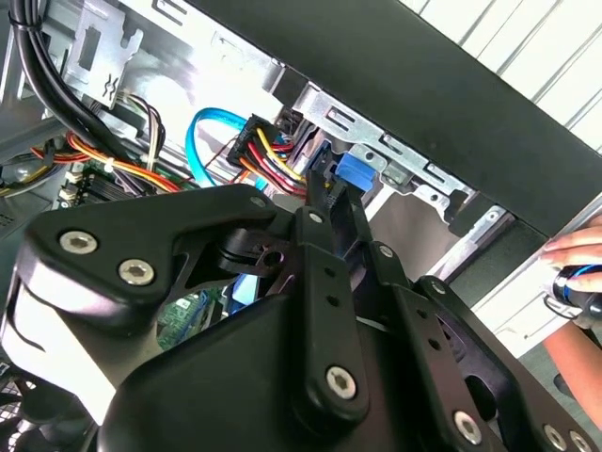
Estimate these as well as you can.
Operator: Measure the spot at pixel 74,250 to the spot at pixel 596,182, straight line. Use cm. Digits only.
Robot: 17.5
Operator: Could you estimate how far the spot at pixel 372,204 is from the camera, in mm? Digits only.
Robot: 174
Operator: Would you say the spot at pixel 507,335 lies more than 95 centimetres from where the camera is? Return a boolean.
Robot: false
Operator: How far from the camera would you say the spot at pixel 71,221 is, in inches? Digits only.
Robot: 2.9
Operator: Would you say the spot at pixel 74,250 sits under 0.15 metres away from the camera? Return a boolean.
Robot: true
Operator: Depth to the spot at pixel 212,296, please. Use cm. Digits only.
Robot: 36.9
